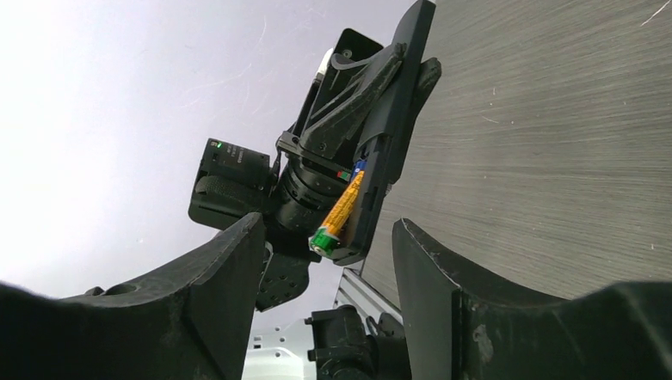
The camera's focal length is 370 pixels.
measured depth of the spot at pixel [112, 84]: 63.0 cm
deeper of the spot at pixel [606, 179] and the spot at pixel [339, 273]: the spot at pixel [339, 273]
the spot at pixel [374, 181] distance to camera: 15.8 cm
